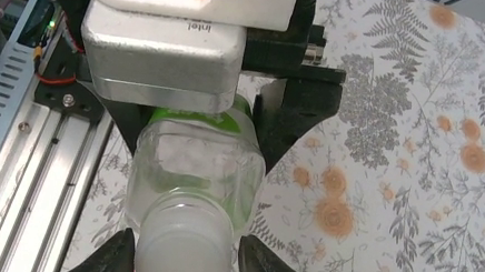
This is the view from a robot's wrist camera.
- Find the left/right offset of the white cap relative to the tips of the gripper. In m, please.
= left: 0.001
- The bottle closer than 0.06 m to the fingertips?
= Yes.
